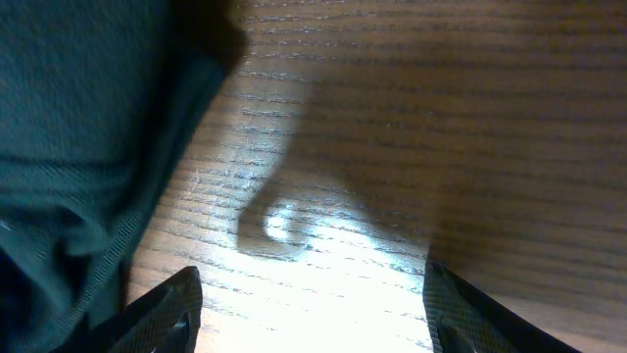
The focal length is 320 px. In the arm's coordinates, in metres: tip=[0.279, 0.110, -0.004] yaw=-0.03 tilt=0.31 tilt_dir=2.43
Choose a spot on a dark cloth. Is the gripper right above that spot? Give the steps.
Dark cloth: pixel (110, 87)
Where the gripper would land: (317, 273)
Error right in the picture: about -0.050 m
Error up in the picture: about 0.059 m
Picture right, in the arm's axes = (cos(yaw), sin(yaw)) = (cos(-0.03), sin(-0.03)) = (1.000, -0.030)
Picture up, in the arm's axes = (-sin(yaw), cos(yaw)) = (0.030, 1.000)
Move = error right * picture right + error up * picture up = -0.050 * (1.000, -0.030) + 0.059 * (0.030, 1.000) = (-0.048, 0.060) m
Target = tip + move = (0.279, 0.110) + (-0.048, 0.060) = (0.231, 0.170) m
Distance to move = sqrt((-0.048)^2 + 0.060^2) = 0.077 m
Lined up (within 0.02 m)? 0.077 >= 0.02, so no
